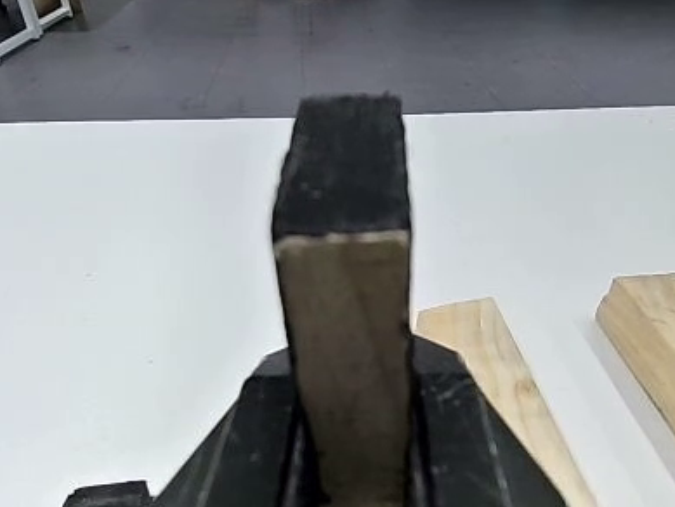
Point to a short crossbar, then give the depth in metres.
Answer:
(344, 301), 0.057 metres

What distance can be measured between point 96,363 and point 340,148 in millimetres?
183

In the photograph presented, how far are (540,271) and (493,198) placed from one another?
0.07 metres

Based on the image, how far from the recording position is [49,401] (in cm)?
19.8

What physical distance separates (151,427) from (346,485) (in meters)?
0.14

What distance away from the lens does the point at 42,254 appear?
273mm

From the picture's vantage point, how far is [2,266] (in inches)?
10.47

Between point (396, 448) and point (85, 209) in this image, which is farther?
point (85, 209)

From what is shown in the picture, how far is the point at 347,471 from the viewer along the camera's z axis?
6.7 cm

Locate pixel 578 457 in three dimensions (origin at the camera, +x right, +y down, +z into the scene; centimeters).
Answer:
(8.3, 7.0, 16.8)

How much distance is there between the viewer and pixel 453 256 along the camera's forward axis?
0.26 metres

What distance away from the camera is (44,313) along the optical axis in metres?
0.24

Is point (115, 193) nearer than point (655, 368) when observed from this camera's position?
No

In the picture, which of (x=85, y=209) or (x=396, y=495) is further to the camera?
(x=85, y=209)

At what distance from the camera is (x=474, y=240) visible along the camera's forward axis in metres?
0.27

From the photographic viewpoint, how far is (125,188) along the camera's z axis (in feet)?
1.05

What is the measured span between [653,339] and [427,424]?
168 millimetres

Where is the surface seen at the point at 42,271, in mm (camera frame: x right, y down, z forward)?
(-139, 10, 261)
